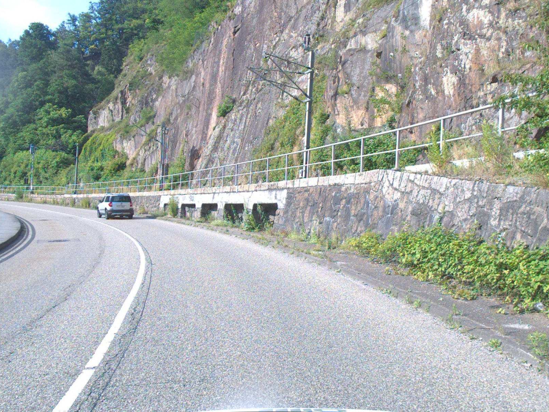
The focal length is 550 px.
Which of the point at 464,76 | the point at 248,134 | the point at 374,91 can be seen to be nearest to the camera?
the point at 464,76

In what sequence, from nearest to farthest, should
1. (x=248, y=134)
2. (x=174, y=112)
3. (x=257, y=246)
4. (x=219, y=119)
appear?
(x=257, y=246)
(x=248, y=134)
(x=219, y=119)
(x=174, y=112)

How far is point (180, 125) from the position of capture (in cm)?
6463

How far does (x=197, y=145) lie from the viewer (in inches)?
2308

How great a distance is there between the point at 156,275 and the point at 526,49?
8.27 m

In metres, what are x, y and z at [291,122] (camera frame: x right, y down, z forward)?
(1.28, -5.93, 41.16)

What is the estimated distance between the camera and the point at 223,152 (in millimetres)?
52152

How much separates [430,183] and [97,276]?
7.46 metres

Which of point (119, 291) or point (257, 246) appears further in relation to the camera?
point (257, 246)

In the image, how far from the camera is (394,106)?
27.5 metres

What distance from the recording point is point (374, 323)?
7178 mm

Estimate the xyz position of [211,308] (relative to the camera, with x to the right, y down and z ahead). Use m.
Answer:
(-0.94, 1.46, 8.31)

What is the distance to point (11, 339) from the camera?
21.6ft

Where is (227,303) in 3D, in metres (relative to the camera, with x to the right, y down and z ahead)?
(-0.73, 1.44, 8.62)

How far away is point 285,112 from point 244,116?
8471 millimetres

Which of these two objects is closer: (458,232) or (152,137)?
(458,232)

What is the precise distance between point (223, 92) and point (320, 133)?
26.1 metres

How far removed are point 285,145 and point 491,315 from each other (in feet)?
110

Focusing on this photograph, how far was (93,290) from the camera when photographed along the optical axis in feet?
33.3

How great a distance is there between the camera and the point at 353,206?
1663cm

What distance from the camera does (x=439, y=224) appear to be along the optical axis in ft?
36.7

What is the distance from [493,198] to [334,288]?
312 cm

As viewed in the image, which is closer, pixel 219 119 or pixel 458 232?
pixel 458 232
